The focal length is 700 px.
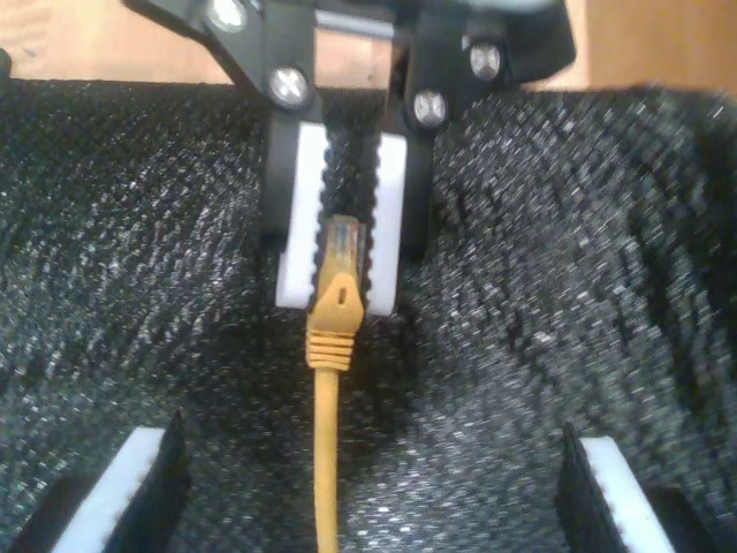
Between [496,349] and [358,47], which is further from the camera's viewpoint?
[358,47]

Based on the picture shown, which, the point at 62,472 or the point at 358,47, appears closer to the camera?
the point at 62,472

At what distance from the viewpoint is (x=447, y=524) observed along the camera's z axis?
0.427m

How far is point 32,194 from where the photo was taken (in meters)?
0.443

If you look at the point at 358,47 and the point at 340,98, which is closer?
the point at 340,98

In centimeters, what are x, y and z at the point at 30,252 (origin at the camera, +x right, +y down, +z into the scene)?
(-21.5, -1.3, 43.9)

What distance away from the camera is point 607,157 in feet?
1.505

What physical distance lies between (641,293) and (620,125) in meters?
0.111

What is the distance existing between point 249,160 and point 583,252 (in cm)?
22.2

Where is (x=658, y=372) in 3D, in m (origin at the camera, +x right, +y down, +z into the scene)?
(0.177, 0.062, 0.444)

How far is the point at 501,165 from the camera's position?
45.6cm

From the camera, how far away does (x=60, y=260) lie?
0.439 m

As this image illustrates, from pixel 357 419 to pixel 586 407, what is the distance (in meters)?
0.143

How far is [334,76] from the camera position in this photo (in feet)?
1.889

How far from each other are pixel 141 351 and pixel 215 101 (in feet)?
0.546

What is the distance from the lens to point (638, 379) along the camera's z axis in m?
0.443

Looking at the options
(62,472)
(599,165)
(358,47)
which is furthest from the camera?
(358,47)

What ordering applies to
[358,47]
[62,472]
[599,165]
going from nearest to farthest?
[62,472] → [599,165] → [358,47]

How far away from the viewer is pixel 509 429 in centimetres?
43.8

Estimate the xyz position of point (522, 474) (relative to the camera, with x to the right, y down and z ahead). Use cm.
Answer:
(9.0, 12.4, 43.4)

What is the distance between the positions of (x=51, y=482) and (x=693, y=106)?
0.472 metres

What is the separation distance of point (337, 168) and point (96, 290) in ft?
0.554

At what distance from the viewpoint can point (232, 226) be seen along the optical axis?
44.5 cm
